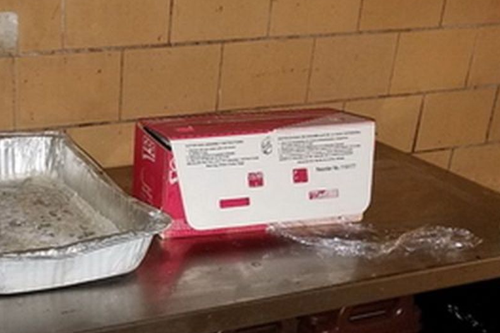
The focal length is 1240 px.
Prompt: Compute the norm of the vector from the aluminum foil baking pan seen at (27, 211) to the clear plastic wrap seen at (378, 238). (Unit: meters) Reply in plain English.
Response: It's about 0.61 m.

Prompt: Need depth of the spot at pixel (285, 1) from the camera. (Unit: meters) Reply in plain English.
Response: The depth is 2.48 m.

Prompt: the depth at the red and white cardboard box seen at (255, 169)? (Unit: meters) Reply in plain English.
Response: I'd estimate 2.09 m.

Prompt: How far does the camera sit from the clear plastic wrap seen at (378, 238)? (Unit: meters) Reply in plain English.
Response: 2.15 m.

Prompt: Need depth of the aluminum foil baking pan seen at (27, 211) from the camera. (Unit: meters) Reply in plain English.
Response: Roughly 2.14 m.

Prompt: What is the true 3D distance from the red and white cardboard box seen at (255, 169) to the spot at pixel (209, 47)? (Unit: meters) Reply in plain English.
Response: Around 0.47 m.

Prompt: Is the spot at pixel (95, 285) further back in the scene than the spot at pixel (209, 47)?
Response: Nope.

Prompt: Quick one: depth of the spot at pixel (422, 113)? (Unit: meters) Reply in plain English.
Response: That's 2.77 m.

